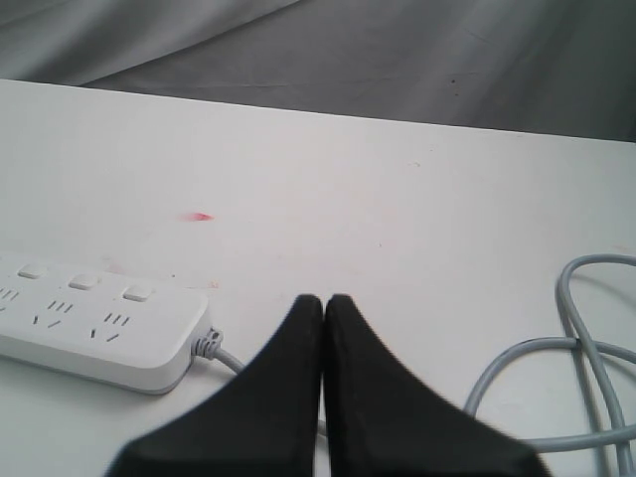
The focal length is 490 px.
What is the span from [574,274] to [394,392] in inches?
15.96

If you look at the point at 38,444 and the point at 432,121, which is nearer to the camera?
the point at 38,444

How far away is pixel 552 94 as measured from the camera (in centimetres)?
113.8

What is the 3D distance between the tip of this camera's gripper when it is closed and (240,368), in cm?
21.4

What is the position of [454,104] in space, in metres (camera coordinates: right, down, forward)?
(0.332, -0.277, 1.178)

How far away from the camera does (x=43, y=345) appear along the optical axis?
30.0cm

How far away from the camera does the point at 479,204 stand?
0.507 m

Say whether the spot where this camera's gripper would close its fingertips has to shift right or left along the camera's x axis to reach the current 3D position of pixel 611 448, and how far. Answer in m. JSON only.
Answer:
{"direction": "right", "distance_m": 0.172}

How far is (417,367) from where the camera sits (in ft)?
1.099

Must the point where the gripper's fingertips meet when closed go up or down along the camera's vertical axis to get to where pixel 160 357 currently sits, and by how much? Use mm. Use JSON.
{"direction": "down", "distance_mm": 48}

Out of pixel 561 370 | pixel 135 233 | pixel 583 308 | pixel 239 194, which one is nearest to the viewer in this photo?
pixel 561 370

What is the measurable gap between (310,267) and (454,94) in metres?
0.889

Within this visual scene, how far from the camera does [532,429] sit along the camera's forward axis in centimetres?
30.0

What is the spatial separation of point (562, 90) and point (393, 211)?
2.799ft

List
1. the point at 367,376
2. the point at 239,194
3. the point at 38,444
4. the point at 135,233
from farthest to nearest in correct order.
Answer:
1. the point at 239,194
2. the point at 135,233
3. the point at 38,444
4. the point at 367,376

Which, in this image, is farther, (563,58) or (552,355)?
(563,58)

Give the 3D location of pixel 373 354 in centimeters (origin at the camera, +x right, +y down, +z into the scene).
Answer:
(1.0, 2.4, 8.7)

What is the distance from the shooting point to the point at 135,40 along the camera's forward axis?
47.75 inches

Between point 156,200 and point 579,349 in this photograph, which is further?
point 156,200

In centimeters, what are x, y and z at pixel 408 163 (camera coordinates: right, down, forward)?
(10.9, -6.7, 57.5)

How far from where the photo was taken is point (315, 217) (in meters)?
0.477

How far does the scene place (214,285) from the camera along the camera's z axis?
0.394 m

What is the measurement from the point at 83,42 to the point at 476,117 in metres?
0.981

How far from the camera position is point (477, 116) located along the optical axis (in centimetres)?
118.8

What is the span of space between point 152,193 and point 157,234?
7.3 cm

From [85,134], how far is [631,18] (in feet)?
3.537

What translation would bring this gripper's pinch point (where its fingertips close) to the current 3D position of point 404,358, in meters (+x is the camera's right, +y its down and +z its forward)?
(0.060, 0.062, 0.221)
